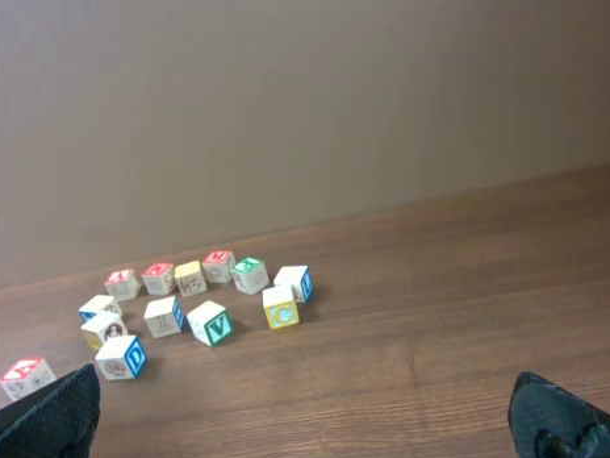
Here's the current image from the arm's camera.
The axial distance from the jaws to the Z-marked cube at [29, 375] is 0.23 m.
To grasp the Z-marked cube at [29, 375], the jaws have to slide left.
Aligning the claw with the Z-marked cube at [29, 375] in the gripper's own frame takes 0.26 m left and 0.21 m down.
